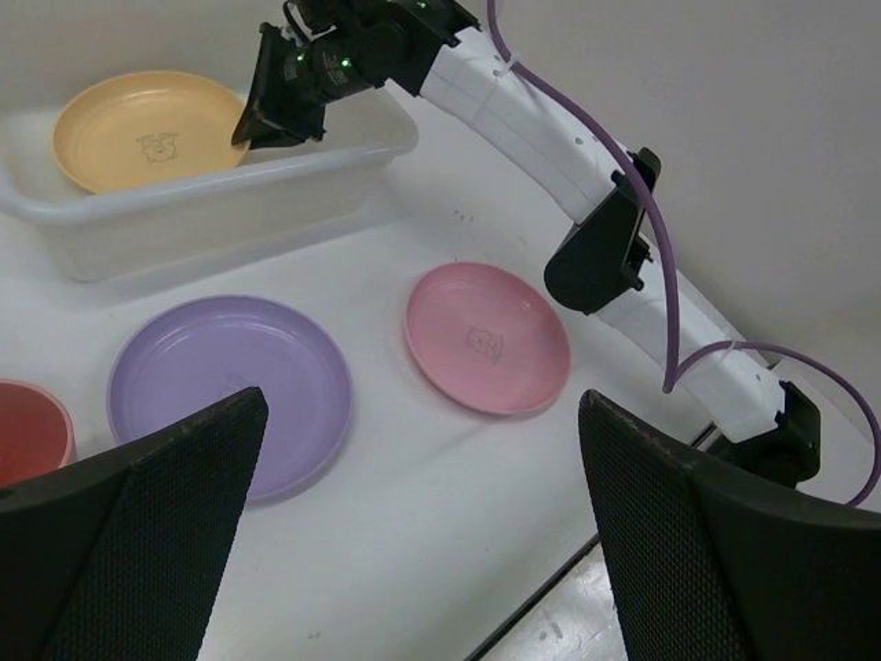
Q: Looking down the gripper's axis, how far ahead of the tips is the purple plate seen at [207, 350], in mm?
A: 220mm
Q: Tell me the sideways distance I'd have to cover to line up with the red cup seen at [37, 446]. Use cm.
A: 25.5cm left
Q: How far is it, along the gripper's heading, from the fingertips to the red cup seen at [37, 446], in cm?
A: 8.0cm
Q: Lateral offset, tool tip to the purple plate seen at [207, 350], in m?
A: 0.210m left
